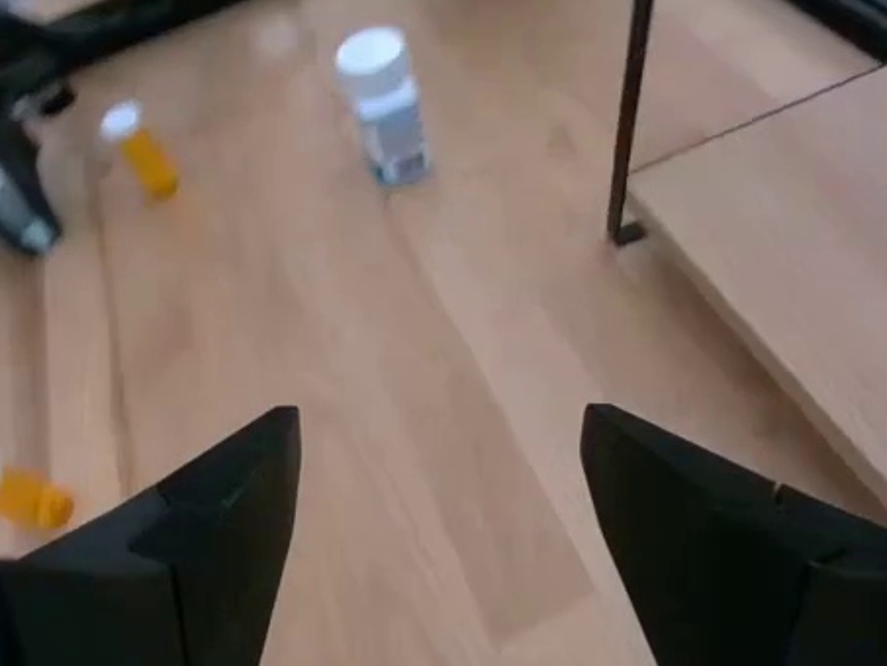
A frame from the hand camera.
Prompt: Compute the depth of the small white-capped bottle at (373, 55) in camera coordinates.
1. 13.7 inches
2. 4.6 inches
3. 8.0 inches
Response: 1. 13.7 inches

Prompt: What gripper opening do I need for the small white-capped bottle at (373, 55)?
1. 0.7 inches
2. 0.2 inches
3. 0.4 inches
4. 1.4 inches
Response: 4. 1.4 inches

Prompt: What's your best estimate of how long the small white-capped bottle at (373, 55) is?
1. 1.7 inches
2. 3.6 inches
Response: 2. 3.6 inches

